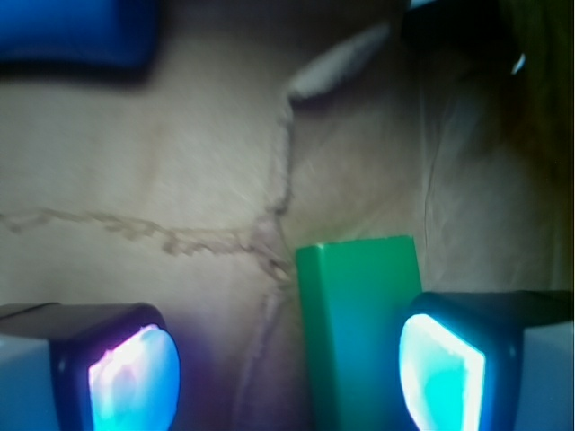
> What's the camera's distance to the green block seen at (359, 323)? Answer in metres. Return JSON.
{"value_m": 0.067}
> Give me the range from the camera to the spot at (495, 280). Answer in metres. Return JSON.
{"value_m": 0.085}
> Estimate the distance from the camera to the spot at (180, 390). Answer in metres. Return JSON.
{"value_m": 0.075}
